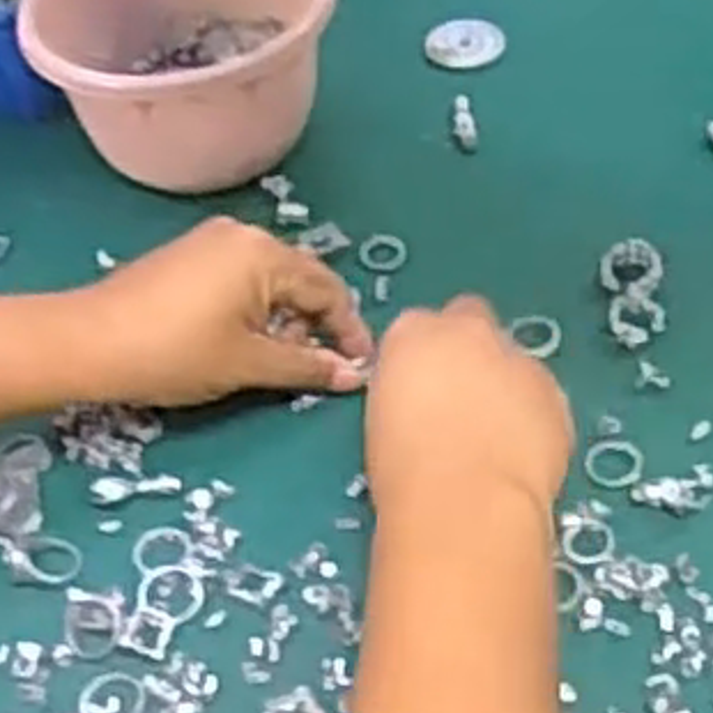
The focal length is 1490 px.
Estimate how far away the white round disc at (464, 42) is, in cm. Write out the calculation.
Edges: (422, 45), (506, 45)
True span ≈ 4.6 cm
Apparent span = 506 − 422 = 84 px
Depth = focal length × true span / apparent span = 1490 × 4.6 / 84 = 81.6 cm
